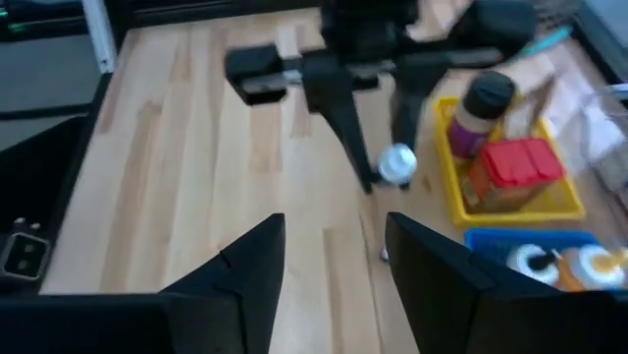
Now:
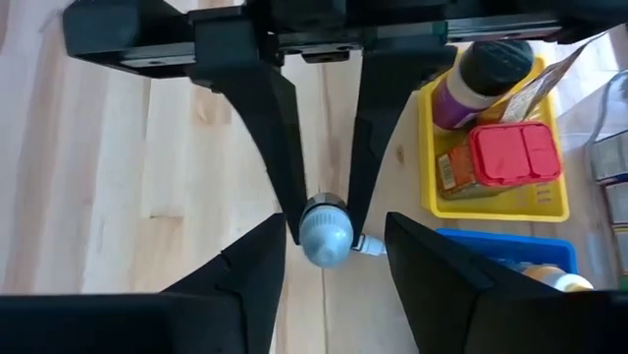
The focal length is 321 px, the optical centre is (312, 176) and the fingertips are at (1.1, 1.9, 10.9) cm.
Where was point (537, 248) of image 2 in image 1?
[561, 240]
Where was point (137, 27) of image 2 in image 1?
[271, 60]
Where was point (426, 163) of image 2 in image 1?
[450, 186]
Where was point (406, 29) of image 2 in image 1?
[421, 56]
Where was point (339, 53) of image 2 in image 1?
[374, 80]
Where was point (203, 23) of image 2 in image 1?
[309, 55]
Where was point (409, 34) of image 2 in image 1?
[424, 59]
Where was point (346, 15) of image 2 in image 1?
[394, 41]
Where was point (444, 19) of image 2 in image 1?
[441, 50]
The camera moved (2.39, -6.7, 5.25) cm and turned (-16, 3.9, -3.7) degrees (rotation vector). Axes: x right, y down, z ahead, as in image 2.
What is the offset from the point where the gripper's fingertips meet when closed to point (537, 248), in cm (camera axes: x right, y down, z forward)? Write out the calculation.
In image 1: (561, 240)
Lens distortion: small
Corrected for the turn = (561, 240) rotated by (16, -3.9, 3.7) degrees = (521, 163)
Parallax in y = 163 - 248 = -85 px
Pixels from centre = 163 - 176 = -13 px
Depth = (focal length * move down - pixels from centre * move ahead) / parallax = (321 * (-6.7) - (-13) * 5.25) / (-85) = (-2150.7 - (-68.25)) / (-85) = -2082.45 / (-85) = 24.5 cm
Right of the camera ≈ 17.5 cm
Down from the camera ≈ 5.6 cm
From the fingertips = (right, down, depth) - fingertips = (17.5, 5.6, 24.5) - (1.1, 1.9, 10.9) = (16.4, 3.7, 13.6) cm
Between the fingers? no
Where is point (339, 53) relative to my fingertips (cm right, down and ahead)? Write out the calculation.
In image 1: (374, 80)
Lens distortion: small
Corrected for the turn = (374, 80) rotated by (16, -3.9, 3.7) degrees = (368, -23)
Parallax in y = -23 - 53 = -76 px
Pixels from centre = -23 - 176 = -199 px
Depth = (focal length * move down - pixels from centre * move ahead) / parallax = (321 * (-6.7) - (-199) * 5.25) / (-76) = (-2150.7 - (-1044.75)) / (-76) = -1105.95 / (-76) = 14.6 cm
Right of the camera = (x - centre x) * depth / focal length = (339 - 312) * 14.6 / 321 = 1.2 cm
Down from the camera = (y - centre y) * depth / focal length = (53 - 176) * 14.6 / 321 = -5.6 cm
From the fingertips = (right, down, depth) - fingertips = (1.2, -5.6, 14.6) - (1.1, 1.9, 10.9) = (0.1, -7.5, 3.7) cm
Between the fingers? no
